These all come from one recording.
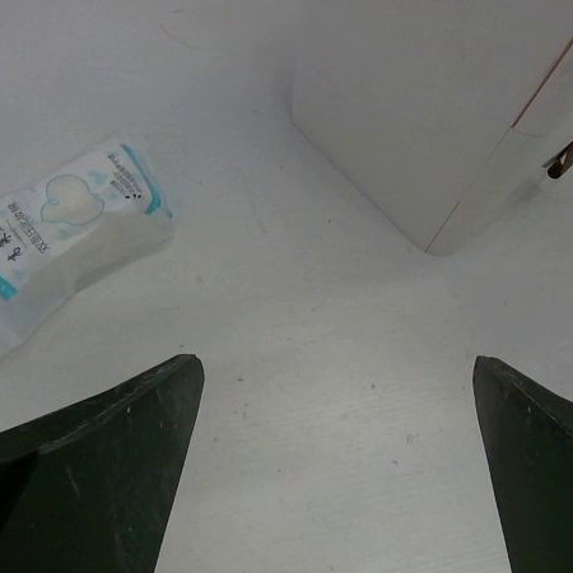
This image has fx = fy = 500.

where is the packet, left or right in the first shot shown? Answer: Left.
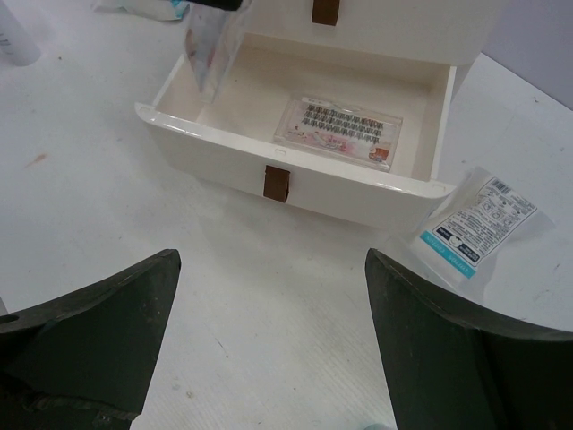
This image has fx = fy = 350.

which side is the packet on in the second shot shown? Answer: Right.
